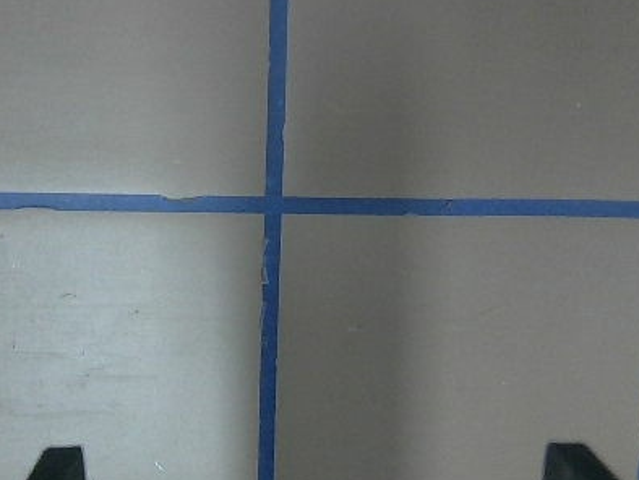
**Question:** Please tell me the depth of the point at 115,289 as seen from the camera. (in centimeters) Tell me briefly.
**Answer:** Approximately 43 centimetres.

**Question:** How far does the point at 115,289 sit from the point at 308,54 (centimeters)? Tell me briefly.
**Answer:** Around 17 centimetres.

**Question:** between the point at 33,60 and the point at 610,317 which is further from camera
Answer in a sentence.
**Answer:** My answer is the point at 610,317.

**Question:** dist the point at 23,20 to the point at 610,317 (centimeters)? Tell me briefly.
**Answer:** Close to 37 centimetres.

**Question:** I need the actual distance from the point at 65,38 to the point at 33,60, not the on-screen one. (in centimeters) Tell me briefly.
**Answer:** Approximately 2 centimetres.

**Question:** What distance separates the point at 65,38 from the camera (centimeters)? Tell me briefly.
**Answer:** 40 centimetres or so.

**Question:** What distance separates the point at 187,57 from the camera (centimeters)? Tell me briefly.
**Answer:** Roughly 41 centimetres from the viewpoint.

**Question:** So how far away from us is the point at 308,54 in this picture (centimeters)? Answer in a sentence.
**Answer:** The camera is 42 centimetres from the point at 308,54.

